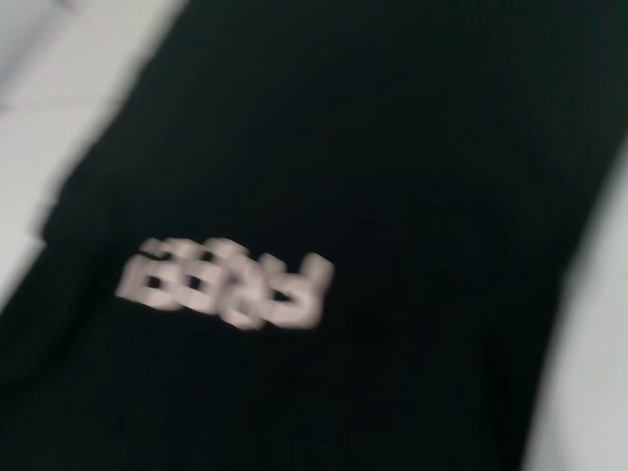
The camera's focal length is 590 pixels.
Is the spot at <115, 359> more remote from the camera than the spot at <574, 99>?

Yes.

Could you check which is nearer to the camera, the shirt at <393, 147> or the spot at <197, 171>?

shirt at <393, 147>

Which is nearer to the camera, would you say: the spot at <189, 374> or the spot at <75, 270>?

spot at <189, 374>

